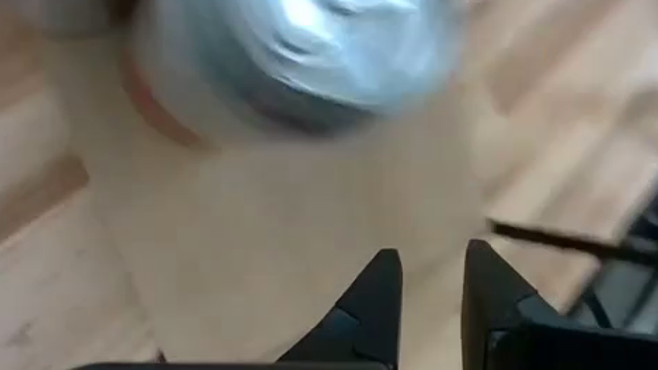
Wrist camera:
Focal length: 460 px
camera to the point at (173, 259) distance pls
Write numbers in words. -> Twenty centimetres.
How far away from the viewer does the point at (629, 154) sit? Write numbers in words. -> Forty-two centimetres.
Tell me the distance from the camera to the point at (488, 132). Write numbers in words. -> Thirty-three centimetres.
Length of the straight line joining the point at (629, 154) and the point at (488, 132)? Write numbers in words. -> Twenty centimetres.
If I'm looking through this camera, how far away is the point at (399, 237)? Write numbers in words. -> Twenty-five centimetres.
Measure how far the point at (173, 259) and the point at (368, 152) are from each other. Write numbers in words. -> Eleven centimetres.
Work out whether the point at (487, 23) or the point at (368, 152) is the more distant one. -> The point at (487, 23).
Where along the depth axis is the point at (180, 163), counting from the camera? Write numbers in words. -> Twenty centimetres.
